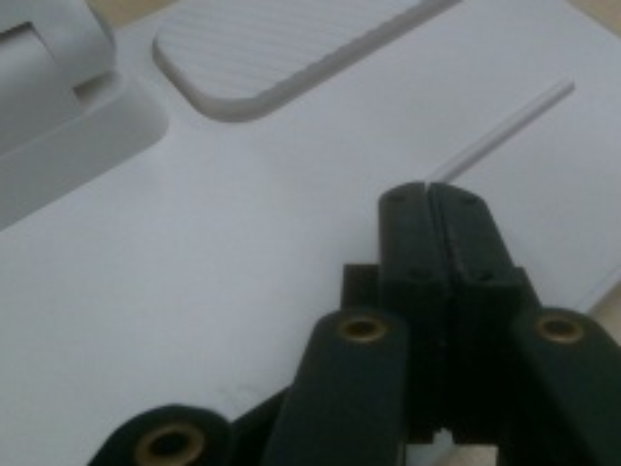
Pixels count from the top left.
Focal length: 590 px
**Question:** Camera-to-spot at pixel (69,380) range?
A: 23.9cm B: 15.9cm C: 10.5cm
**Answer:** C

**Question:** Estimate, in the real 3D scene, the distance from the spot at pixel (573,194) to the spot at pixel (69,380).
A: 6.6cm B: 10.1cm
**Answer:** B

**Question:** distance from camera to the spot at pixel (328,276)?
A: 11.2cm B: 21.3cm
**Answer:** A

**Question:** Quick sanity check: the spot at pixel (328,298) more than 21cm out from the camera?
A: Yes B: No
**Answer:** B

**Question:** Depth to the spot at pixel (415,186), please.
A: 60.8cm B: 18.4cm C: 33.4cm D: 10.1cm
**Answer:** D

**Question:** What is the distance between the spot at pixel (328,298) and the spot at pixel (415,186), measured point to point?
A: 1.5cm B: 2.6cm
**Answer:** B

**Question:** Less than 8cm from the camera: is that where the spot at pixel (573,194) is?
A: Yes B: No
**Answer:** B

